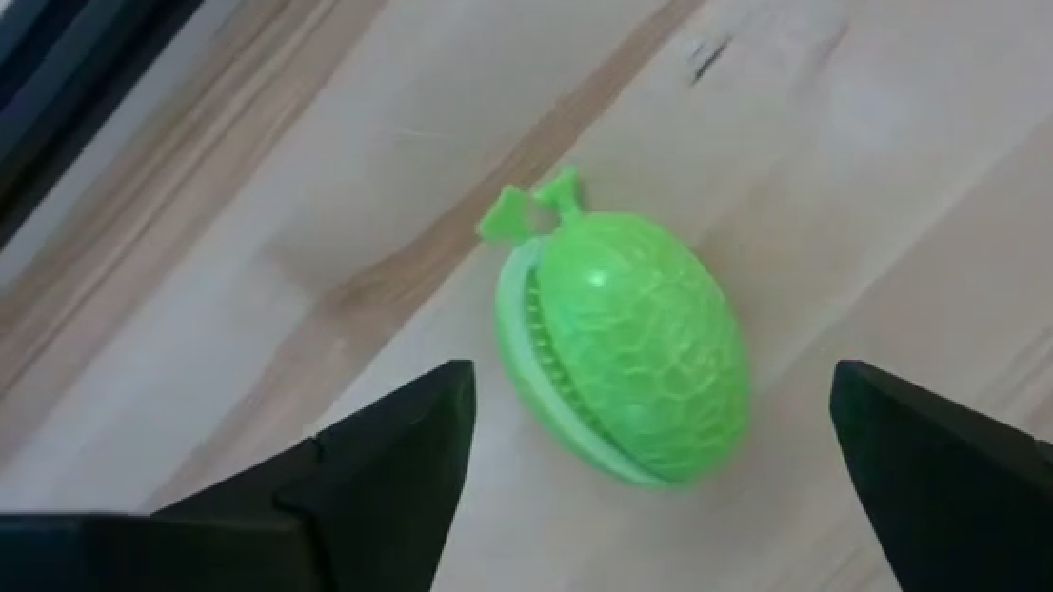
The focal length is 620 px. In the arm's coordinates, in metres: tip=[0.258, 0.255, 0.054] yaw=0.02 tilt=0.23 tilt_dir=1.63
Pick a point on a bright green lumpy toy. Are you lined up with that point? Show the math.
Bright green lumpy toy: at (617, 326)
Where the gripper would land: (659, 360)
Gap right in the image ~ -0.009 m
Gap up in the image ~ 0.007 m
Image right, in the arm's axes = (cos(yaw), sin(yaw)) = (cos(0.02), sin(0.02)) = (1.000, 0.020)
Image up, in the arm's axes = (-sin(yaw), cos(yaw)) = (-0.020, 1.000)
Move = gap right * image right + gap up * image up = -0.009 * (1.000, 0.020) + 0.007 * (-0.020, 1.000) = (-0.009, 0.007) m
Target = tip + move = (0.258, 0.255) + (-0.009, 0.007) = (0.249, 0.262) m
Length of the move = sqrt((-0.009)**2 + 0.007**2) = 0.011 m
Lined up (within 0.02 m)? 0.011 < 0.02, so yes
